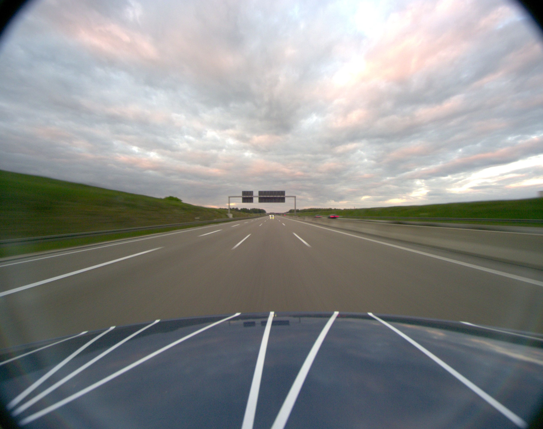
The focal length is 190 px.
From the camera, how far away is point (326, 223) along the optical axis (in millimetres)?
24017

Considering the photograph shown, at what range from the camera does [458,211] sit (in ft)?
104

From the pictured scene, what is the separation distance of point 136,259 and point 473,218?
34.0m

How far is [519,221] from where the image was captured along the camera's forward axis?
19.0 m

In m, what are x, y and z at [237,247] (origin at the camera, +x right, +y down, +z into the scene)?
(-1.78, 1.60, 9.79)

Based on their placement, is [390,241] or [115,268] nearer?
[115,268]

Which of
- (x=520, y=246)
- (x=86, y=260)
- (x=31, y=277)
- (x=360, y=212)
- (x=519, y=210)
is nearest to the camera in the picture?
(x=520, y=246)

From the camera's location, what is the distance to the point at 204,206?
5122 centimetres

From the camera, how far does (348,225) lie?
55.4 feet

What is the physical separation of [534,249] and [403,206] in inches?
2032

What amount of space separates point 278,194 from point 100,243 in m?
55.7

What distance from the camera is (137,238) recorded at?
15382 mm

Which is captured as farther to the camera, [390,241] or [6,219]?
[6,219]

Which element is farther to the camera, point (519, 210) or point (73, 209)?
point (519, 210)

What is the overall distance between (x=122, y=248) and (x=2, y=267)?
3.93m

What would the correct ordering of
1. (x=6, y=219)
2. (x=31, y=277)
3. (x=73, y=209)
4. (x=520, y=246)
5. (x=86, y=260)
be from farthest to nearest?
(x=73, y=209) > (x=6, y=219) > (x=86, y=260) > (x=31, y=277) > (x=520, y=246)

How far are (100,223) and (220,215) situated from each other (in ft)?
127

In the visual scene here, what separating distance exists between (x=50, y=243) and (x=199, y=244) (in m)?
7.16

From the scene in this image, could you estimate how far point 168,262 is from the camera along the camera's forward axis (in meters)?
7.14

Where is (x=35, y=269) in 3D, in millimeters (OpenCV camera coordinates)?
(-8209, 1822, 6614)

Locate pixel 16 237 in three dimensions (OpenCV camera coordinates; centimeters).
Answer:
(-1452, 118, 1079)

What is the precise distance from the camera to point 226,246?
10.4 m

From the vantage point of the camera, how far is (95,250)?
33.8 ft
